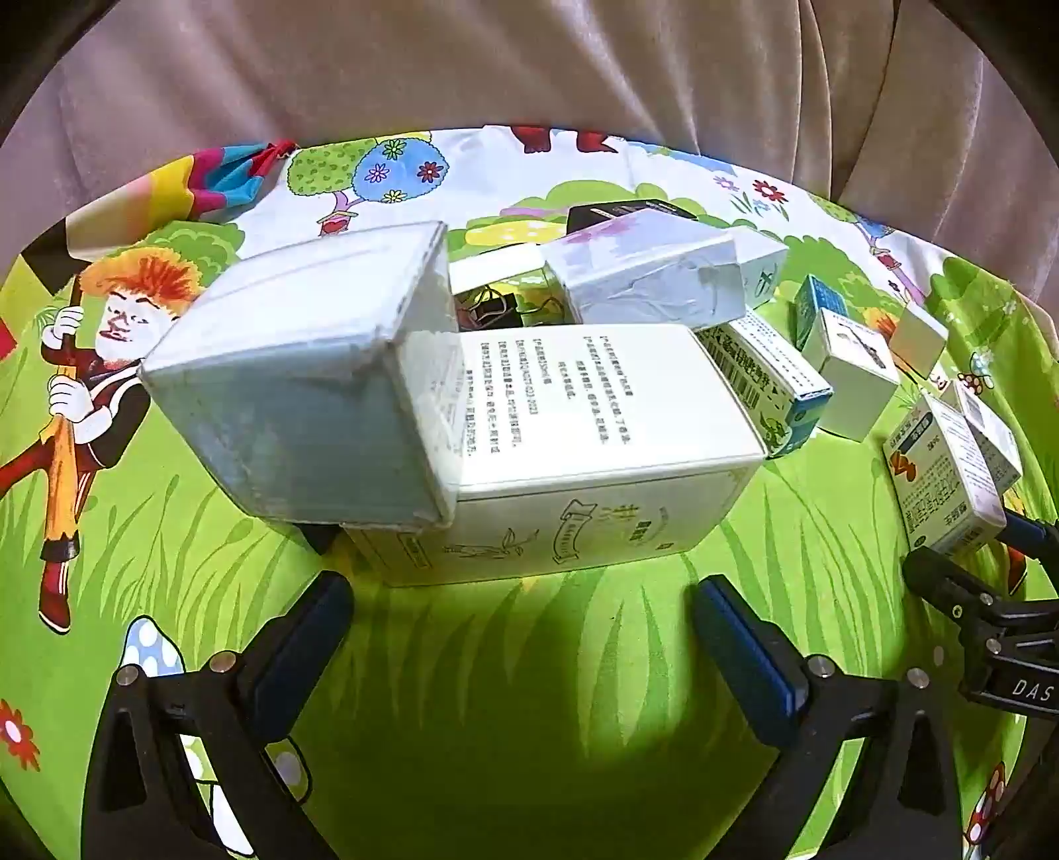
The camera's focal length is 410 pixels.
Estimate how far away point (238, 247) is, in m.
0.26
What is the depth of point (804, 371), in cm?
12.6
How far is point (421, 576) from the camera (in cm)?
10.8
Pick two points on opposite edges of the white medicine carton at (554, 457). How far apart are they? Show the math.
Real size ≈ 6.7 cm
Endpoints: (544, 327), (563, 571)
Size in the image = sqrt((563 - 544)^2 + (571 - 327)^2) = 245 px
